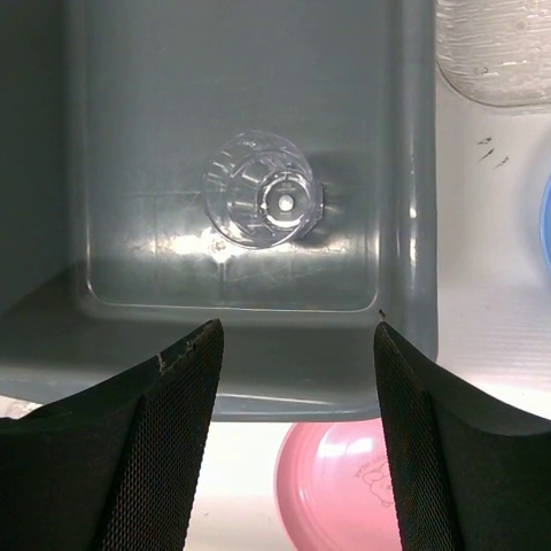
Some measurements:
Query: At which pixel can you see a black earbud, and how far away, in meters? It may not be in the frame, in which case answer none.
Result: none
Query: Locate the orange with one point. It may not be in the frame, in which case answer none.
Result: none
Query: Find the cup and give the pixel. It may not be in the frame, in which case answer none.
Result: (260,204)
